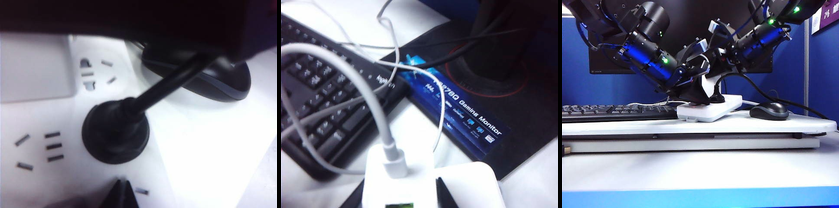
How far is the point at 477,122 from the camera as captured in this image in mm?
227

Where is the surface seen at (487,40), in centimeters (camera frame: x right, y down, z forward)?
(7.9, -7.5, 23.9)

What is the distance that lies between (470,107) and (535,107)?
3.16 inches

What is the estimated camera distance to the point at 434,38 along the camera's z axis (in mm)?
334

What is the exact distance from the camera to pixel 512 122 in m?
0.229

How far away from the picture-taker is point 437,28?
0.354 meters

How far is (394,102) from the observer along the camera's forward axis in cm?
23.6

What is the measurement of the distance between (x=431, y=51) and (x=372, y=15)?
173 mm

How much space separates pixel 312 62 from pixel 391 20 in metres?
0.185

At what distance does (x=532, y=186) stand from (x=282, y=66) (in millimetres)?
328

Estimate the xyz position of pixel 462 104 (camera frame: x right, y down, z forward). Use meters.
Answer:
(0.051, 0.002, 0.243)

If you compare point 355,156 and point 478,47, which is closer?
point 355,156

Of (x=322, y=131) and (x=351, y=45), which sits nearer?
(x=322, y=131)

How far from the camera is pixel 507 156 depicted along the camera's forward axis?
20.4cm

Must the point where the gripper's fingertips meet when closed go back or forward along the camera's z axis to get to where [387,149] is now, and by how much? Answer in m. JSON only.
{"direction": "back", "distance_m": 0.022}

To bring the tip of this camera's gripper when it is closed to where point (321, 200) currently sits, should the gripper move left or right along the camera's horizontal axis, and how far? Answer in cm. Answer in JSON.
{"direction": "left", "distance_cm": 8.5}

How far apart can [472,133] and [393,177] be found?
5.90 inches

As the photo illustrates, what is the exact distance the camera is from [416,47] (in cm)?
31.5

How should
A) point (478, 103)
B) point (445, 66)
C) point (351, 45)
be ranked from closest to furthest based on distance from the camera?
point (478, 103), point (445, 66), point (351, 45)

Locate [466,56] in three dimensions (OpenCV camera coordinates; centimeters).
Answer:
(6.4, -6.7, 28.0)

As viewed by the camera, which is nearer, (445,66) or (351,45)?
(445,66)

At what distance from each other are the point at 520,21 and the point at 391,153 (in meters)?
0.194

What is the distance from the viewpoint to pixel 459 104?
0.243 m

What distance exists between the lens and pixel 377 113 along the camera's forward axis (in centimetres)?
7.1

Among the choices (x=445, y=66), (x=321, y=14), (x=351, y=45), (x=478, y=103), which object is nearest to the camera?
(x=478, y=103)

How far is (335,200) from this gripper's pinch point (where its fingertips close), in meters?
0.127

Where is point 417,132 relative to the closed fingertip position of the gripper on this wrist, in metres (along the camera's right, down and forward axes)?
(0.003, -0.003, 0.136)
